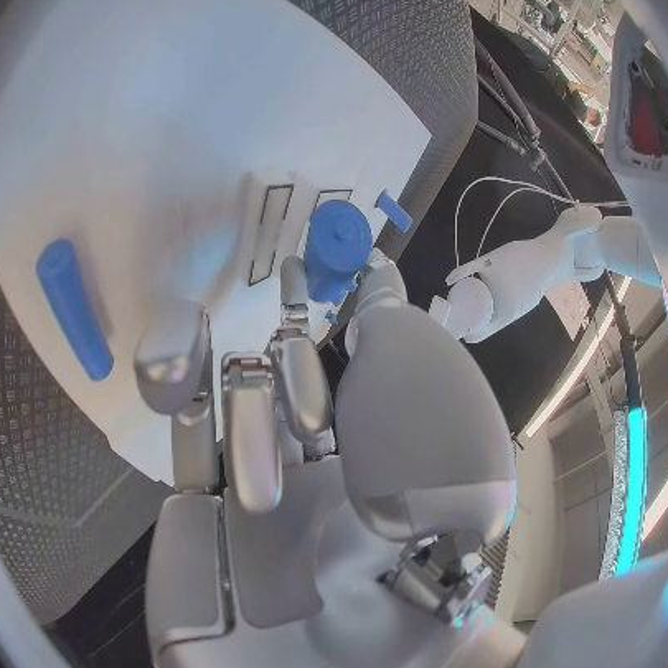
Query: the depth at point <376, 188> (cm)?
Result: About 23 cm
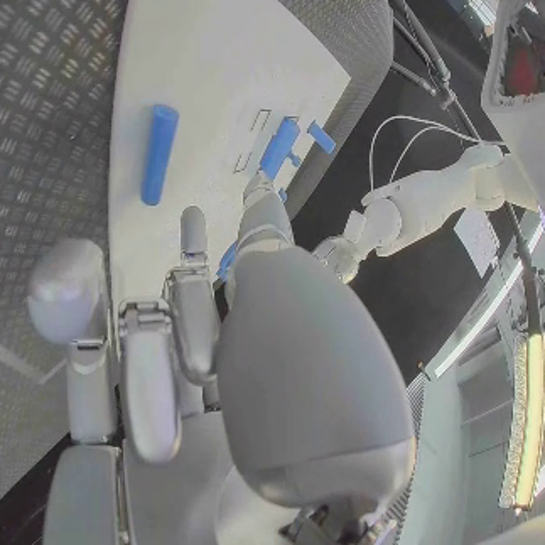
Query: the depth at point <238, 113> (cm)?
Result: About 17 cm
